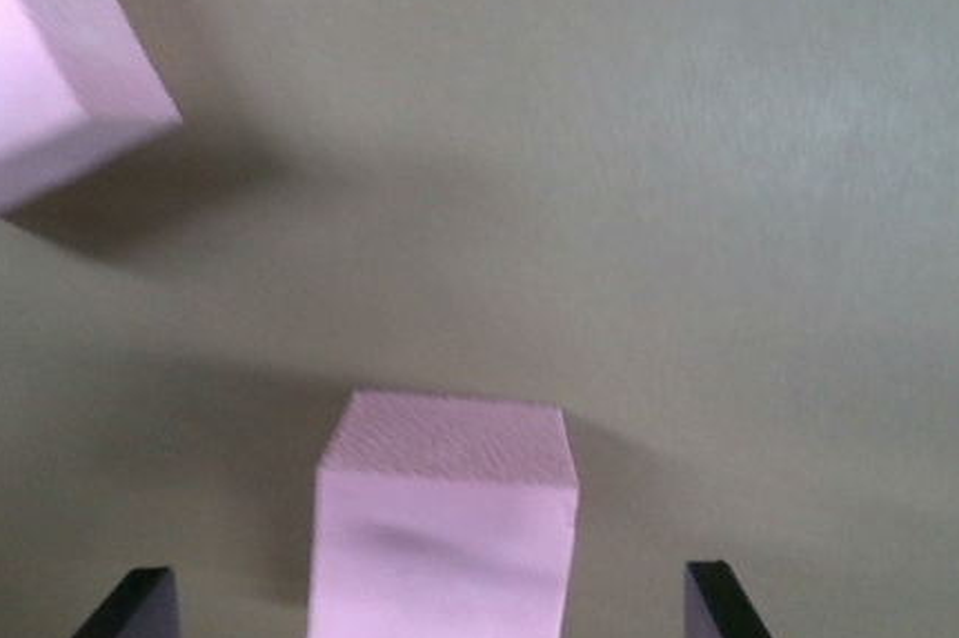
Measured from the fingertips, the pink block @ (448, 496) is 3.3 centimetres away.
